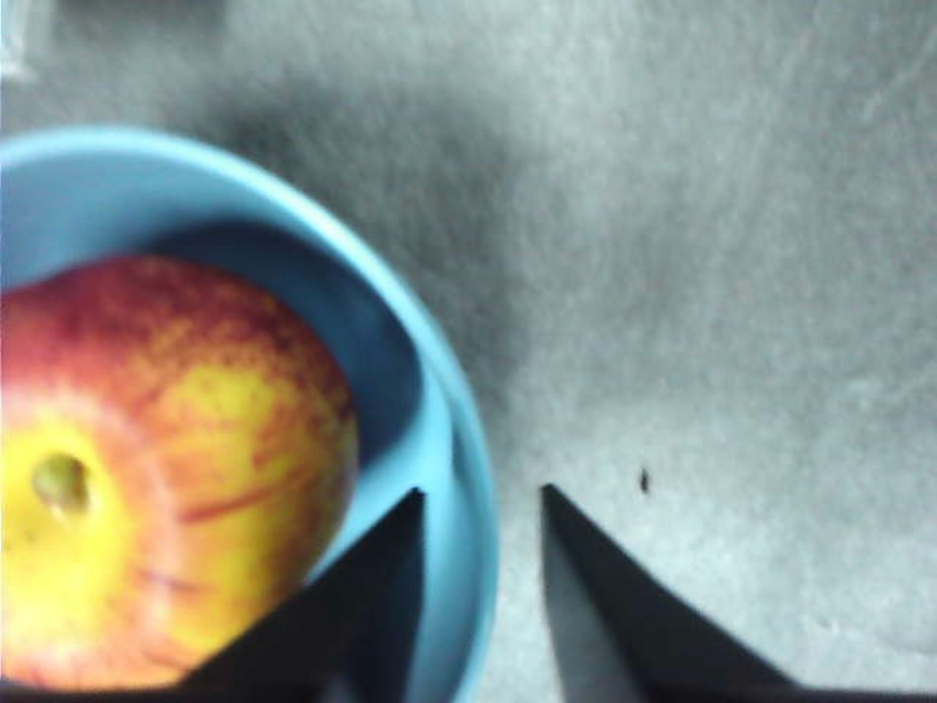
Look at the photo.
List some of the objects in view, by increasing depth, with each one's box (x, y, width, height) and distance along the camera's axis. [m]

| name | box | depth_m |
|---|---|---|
| red yellow apple | [0, 255, 357, 435] | 0.093 |
| blue bowl | [0, 127, 498, 573] | 0.109 |

